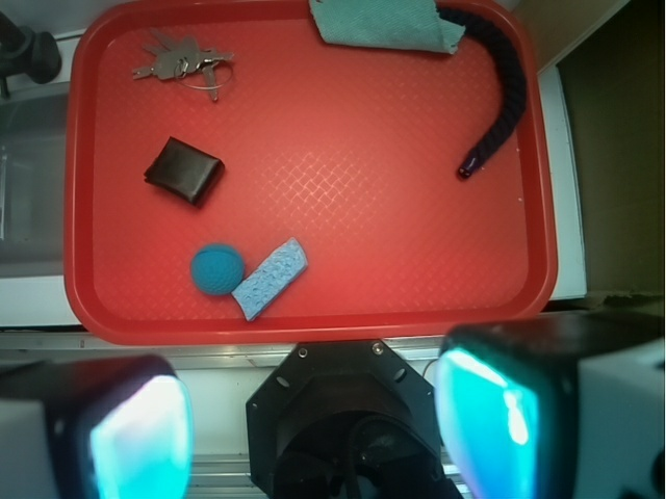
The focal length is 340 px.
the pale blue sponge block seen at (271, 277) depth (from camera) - 26.1 cm
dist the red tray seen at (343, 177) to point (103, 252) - 20.9 cm
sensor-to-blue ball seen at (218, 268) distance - 26.2 cm
